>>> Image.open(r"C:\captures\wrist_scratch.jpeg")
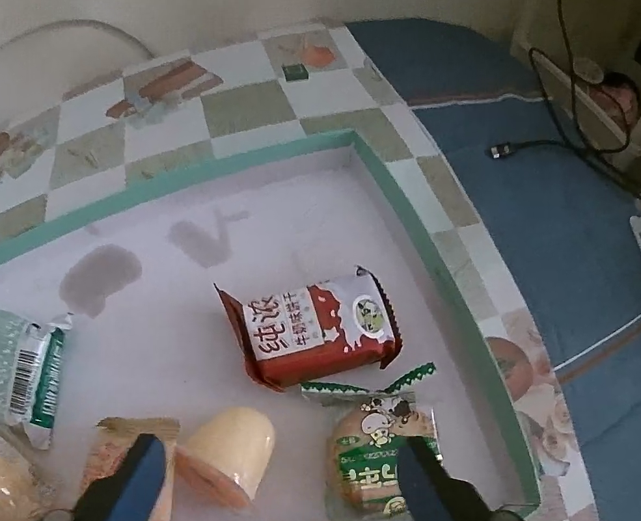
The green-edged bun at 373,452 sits 15.0 cm from the camera.
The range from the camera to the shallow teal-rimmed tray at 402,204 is 21.7 cm.
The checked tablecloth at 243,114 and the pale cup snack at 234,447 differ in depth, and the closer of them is the pale cup snack.
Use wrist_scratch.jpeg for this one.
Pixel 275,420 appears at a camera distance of 17.5 cm.
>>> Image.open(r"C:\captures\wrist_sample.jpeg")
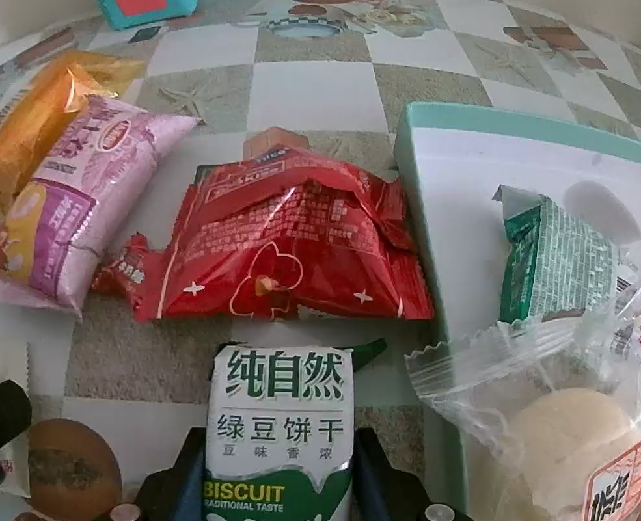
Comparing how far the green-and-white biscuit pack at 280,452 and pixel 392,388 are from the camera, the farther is pixel 392,388.
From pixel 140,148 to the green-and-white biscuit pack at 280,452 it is 12.2 cm.
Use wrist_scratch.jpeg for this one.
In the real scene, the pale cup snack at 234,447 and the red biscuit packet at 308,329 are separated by 6.1 cm, point to point.
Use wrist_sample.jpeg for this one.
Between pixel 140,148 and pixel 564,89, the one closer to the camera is pixel 140,148.
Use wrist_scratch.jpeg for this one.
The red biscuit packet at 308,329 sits 17.3 cm from the camera.
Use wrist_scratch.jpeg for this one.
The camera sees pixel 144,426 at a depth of 14.0 cm.
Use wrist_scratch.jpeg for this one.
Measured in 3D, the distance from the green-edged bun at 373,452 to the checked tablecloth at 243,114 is 25.5 cm.
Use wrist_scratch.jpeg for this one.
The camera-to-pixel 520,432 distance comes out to 15.2 cm.
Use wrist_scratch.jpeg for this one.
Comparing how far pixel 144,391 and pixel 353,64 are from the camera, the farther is pixel 353,64.
